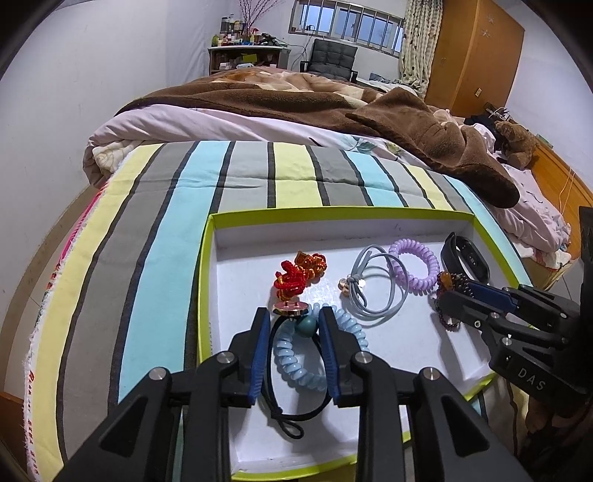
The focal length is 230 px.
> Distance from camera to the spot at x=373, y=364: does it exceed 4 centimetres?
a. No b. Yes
b
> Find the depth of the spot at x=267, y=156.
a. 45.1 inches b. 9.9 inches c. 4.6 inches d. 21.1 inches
b
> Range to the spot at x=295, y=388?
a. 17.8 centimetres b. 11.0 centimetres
b
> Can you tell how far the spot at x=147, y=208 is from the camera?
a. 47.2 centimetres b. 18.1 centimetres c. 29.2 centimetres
b
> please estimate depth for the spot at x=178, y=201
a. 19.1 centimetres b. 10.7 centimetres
a
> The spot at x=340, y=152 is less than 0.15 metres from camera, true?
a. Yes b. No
b
